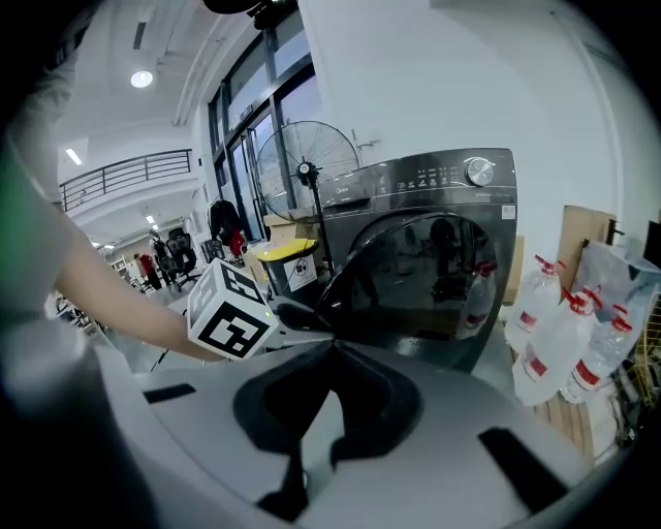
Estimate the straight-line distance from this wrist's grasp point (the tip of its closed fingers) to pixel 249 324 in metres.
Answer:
0.077

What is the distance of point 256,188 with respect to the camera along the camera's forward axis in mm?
2333

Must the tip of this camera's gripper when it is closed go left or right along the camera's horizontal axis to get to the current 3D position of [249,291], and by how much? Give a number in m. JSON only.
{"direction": "left", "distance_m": 0.084}

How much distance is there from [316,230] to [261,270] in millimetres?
753

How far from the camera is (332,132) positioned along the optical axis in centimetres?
108.7

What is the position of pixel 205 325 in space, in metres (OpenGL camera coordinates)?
(-0.116, -0.056, -0.113)

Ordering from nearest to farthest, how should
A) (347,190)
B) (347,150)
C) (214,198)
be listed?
(347,190) → (347,150) → (214,198)

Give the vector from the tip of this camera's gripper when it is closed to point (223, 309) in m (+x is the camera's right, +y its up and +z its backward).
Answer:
(-0.089, 0.013, -0.011)

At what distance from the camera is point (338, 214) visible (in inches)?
20.81

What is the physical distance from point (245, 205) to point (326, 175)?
234.9cm

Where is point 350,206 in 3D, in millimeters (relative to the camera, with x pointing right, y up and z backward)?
(59, 189, -487)

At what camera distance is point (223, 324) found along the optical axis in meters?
0.121

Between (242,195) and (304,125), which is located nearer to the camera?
(304,125)

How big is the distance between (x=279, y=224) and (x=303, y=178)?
0.698 m

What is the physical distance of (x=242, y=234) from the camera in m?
3.102

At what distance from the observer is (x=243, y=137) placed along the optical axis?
2110 millimetres

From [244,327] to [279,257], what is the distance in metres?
0.885

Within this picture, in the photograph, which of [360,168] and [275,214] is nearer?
[360,168]

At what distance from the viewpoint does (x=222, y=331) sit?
122mm

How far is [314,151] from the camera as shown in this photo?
5.067 ft

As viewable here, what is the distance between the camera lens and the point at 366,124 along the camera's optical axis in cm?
93.6

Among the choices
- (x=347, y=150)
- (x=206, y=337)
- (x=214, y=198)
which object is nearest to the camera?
(x=206, y=337)

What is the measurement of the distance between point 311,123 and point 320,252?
155.1 centimetres

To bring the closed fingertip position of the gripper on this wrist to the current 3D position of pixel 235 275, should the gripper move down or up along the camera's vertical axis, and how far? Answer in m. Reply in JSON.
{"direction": "up", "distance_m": 0.040}

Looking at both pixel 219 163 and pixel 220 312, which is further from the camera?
pixel 219 163

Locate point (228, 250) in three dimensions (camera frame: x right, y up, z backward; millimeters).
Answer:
(-2189, 288, -2926)

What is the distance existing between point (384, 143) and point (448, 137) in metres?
0.443
